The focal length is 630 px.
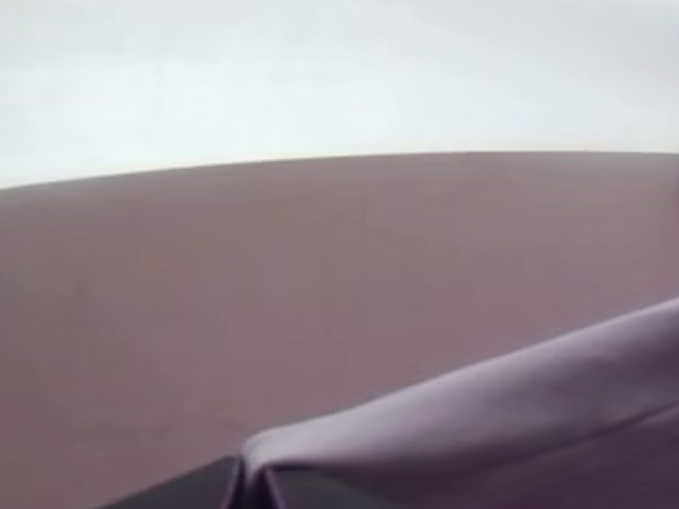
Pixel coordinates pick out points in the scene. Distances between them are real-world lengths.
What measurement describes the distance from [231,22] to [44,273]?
0.773 ft

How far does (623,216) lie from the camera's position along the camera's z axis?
19.39 inches

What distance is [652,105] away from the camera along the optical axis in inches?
30.02

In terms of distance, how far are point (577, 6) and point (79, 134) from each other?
1.523ft

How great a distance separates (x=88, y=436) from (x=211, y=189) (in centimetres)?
15.6

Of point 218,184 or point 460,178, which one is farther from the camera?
point 460,178

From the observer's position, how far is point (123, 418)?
252mm

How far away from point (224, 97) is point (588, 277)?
302 mm

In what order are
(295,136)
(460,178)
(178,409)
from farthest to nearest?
(295,136) > (460,178) > (178,409)

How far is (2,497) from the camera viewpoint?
212 millimetres

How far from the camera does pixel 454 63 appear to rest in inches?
21.60

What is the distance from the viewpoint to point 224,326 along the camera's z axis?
29.7 cm

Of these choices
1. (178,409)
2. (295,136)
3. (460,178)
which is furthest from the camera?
(295,136)

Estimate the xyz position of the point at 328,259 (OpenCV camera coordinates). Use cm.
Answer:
(-0.6, 0.2, 34.5)

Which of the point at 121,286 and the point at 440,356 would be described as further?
the point at 440,356

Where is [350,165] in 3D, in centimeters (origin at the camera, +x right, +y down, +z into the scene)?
(0.8, -5.6, 39.6)

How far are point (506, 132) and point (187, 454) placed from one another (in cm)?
54.0

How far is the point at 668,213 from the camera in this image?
0.532m

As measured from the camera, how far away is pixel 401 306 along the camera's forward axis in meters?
0.345

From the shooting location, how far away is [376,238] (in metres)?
0.367

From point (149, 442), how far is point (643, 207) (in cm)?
45.9

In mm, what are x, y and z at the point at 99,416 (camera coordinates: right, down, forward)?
(-101, 69, 249)

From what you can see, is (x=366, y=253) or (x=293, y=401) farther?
(x=366, y=253)
